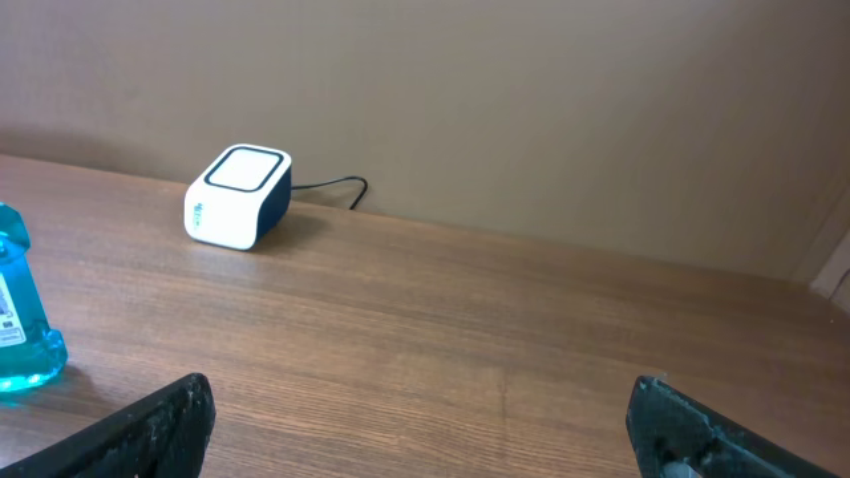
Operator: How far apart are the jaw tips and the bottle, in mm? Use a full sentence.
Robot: The bottle lies roughly 320 millimeters from the fingertips.
